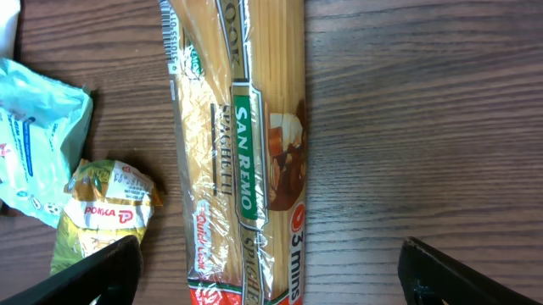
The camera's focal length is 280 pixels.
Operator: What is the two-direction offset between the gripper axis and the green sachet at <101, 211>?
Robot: 109 mm to the left, 37 mm down
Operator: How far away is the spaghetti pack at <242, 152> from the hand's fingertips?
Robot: approx 61 mm
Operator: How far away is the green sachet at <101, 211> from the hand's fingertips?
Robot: approx 135 mm
